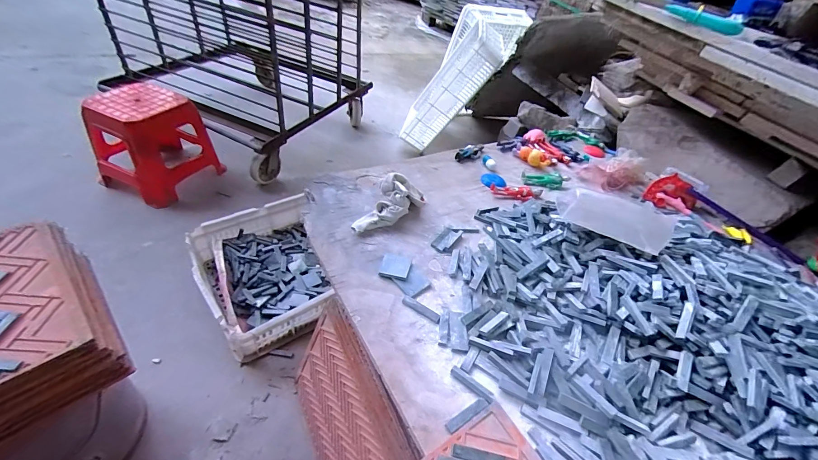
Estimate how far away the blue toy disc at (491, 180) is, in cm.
88.1
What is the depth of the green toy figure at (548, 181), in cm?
91.5
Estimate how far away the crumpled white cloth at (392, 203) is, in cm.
69.2
